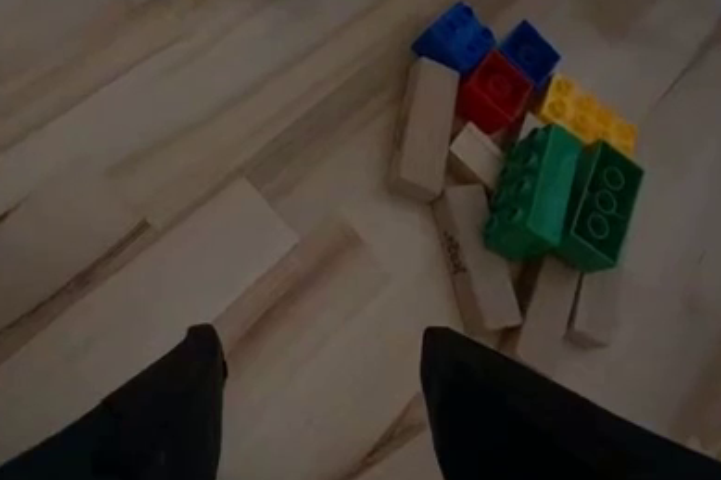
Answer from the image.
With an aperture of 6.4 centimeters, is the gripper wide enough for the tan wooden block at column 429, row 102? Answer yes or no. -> Yes.
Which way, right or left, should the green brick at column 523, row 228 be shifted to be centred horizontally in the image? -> left
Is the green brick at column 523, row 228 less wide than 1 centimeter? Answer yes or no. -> No.
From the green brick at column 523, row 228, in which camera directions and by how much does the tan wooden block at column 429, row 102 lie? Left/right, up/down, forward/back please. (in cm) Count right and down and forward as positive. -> [-3.5, -6.8, +3.6]
